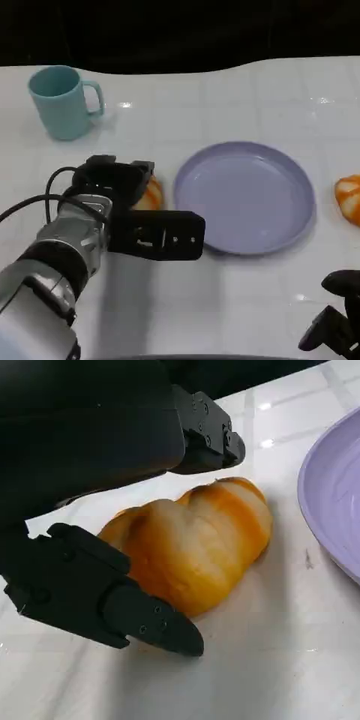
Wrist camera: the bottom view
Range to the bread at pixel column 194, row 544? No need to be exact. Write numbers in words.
Five inches.

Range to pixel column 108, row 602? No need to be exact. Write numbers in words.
Four inches.

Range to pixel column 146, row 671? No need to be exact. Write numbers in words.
Five inches.

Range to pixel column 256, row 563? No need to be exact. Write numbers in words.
Six inches.

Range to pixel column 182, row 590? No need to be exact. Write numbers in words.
Five inches.

